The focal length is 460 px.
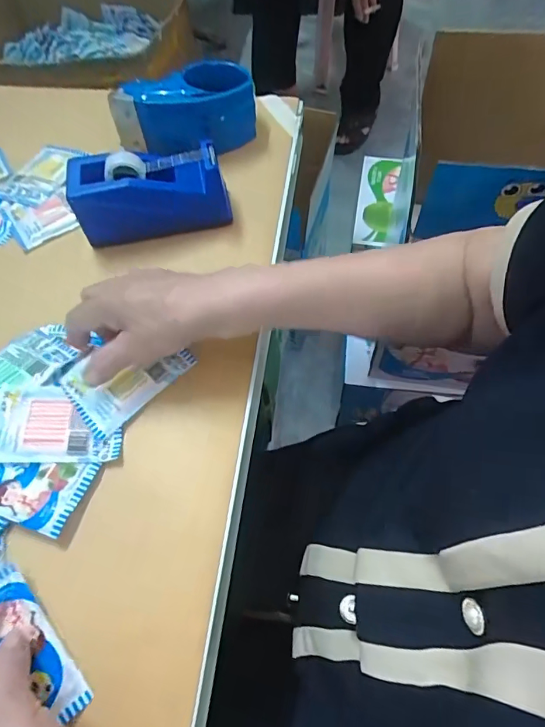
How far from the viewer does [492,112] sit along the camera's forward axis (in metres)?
0.597

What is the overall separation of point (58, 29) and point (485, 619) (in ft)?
5.275

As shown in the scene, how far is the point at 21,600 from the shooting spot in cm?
31.0

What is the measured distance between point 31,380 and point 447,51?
0.567m

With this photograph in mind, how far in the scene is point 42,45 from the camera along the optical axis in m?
1.219

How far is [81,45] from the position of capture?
119.3 cm

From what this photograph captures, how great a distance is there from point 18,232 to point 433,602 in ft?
1.677

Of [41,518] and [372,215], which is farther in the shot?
[372,215]

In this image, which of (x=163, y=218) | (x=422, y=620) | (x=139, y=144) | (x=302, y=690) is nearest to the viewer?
(x=422, y=620)

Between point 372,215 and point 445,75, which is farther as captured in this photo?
point 372,215

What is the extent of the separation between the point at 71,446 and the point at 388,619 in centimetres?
26.2

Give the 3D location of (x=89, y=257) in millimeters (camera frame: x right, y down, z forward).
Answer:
(-195, -112, 488)

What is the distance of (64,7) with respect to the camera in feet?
4.066

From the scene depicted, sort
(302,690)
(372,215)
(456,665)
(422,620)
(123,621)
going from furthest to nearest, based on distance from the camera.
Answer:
(372,215) > (302,690) > (123,621) > (422,620) > (456,665)

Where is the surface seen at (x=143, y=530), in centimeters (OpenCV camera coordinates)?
(-9.7, 12.6, 34.6)

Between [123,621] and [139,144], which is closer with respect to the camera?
[123,621]

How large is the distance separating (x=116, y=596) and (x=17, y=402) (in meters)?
0.168

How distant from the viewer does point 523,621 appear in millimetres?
206

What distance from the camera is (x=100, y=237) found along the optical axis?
1.530 feet

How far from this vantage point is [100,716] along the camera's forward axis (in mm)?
289

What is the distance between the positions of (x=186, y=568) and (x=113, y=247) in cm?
32.5

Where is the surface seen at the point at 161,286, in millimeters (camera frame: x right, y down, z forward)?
(-87, -60, 359)

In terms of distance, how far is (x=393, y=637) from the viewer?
28.6 centimetres
